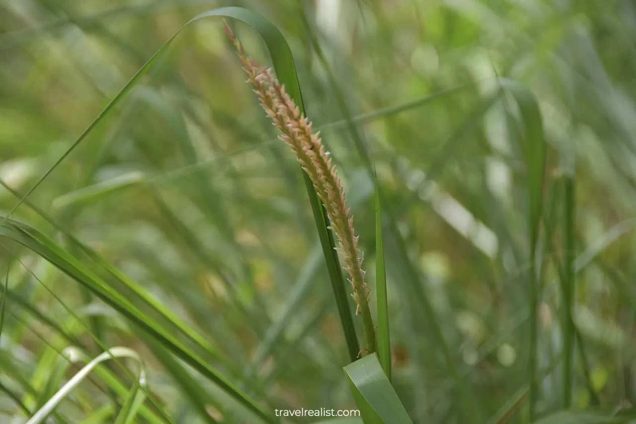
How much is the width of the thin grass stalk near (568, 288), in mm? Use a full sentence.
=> In reality, the thin grass stalk near (568, 288) is 4 millimeters wide.
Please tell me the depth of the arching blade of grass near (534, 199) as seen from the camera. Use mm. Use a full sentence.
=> In this image, the depth of the arching blade of grass near (534, 199) is roughly 388 millimeters.
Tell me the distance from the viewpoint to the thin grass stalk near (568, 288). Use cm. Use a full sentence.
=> Seen from the camera, the thin grass stalk near (568, 288) lies at a depth of 41.8 centimeters.
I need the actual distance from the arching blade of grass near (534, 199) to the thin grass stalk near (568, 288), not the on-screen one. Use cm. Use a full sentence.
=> The estimated distance from the thin grass stalk near (568, 288) to the arching blade of grass near (534, 199) is 5.6 centimeters.
